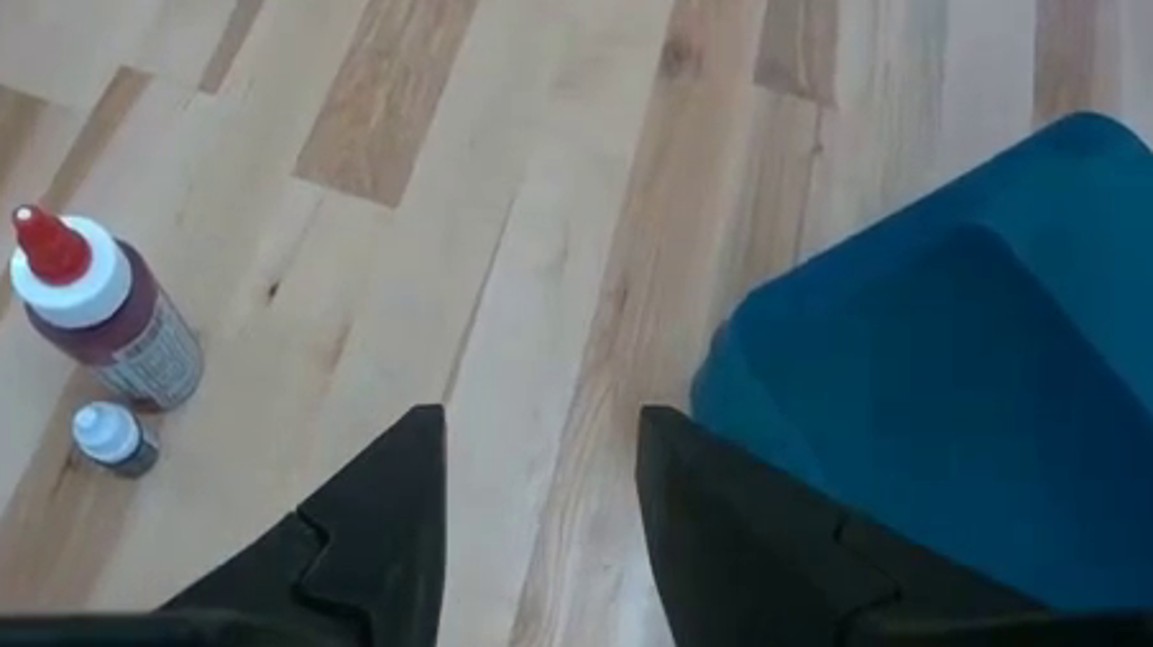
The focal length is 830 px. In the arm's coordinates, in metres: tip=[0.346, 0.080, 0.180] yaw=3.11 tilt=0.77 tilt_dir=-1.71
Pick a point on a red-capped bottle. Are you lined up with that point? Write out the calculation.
Red-capped bottle: at (98, 305)
Spot straight below the gripper: (436, 569)
Gap right in the image ≈ -0.097 m
Gap up in the image ≈ 0.057 m
Image right, in the arm's axes = (cos(yaw), sin(yaw)) = (cos(3.11), sin(3.11)) = (-1.000, 0.032)
Image up, in the arm's axes = (-sin(yaw), cos(yaw)) = (-0.032, -1.000)
Move = gap right * image right + gap up * image up = -0.097 * (-1.000, 0.032) + 0.057 * (-0.032, -1.000) = (0.095, -0.060) m
Goal = tip + move = (0.346, 0.080) + (0.095, -0.060) = (0.441, 0.020) m
Distance to move = sqrt(0.095^2 + (-0.060)^2) = 0.112 m
Lined up (within 0.02 m)? 0.112 >= 0.02, so no
